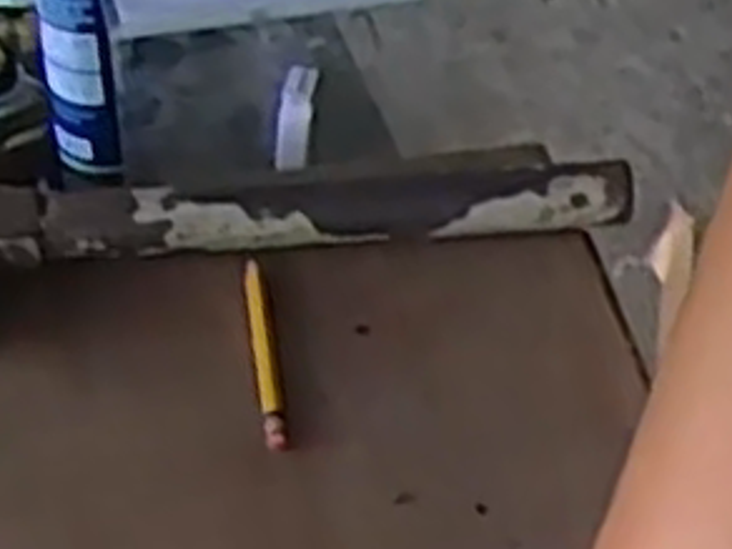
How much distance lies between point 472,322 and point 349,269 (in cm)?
5.6

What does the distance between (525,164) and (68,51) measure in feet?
1.159

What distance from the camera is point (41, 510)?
0.587 meters

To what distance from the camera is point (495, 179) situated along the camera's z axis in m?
0.685

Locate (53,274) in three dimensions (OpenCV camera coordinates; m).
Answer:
(-0.126, 0.000, 0.658)

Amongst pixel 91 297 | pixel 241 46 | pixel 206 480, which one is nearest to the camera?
pixel 206 480

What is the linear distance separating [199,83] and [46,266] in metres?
0.151

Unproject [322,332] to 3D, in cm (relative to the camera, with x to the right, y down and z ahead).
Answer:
(-1.8, 2.3, 65.6)

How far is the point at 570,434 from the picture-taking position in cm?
61.7

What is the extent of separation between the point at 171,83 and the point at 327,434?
0.228 metres

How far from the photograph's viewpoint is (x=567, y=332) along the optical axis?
2.180 feet

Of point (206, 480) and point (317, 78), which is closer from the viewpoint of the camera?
point (206, 480)

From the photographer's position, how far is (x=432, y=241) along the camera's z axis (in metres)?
0.682

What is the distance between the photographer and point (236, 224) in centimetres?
66.7

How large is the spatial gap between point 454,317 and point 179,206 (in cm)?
12.0

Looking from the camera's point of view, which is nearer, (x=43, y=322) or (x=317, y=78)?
(x=43, y=322)

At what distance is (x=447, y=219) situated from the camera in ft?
2.223

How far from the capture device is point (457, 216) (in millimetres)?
676

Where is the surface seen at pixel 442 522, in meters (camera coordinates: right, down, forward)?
(0.028, 0.090, 0.586)

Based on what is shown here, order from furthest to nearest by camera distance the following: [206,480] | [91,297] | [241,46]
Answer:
[241,46], [91,297], [206,480]

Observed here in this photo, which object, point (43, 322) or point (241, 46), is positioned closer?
point (43, 322)

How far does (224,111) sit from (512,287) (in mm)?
190

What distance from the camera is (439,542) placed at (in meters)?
0.580
